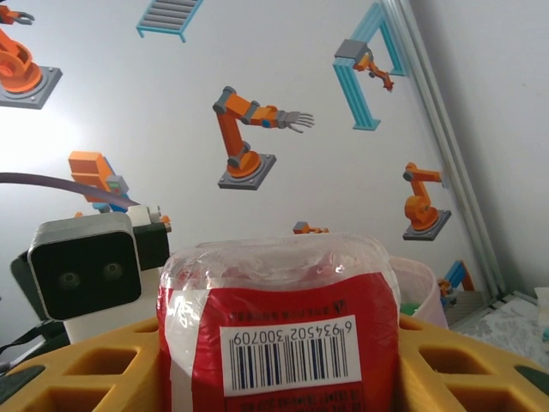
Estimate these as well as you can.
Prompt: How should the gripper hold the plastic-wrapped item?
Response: Grip it gently from both sides with just enough force to keep it from slipping, so the wrapping isn't crushed or torn.

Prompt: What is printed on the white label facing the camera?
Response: The white label has a black barcode with a row of digits, and it appears upside down.

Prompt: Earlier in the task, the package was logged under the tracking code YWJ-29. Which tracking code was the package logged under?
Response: The package was logged under the tracking code YWJ-29.

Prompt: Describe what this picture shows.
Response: A red package in clear plastic wrap sits between yellow gripper fingers, with a small white device with a dark face to the left and a wall decorated with orange and blue robot pictures behind.

Prompt: Compute the depth of point (x=65, y=51) in camera coordinates. Measure in inches.
Response: 22.7 inches

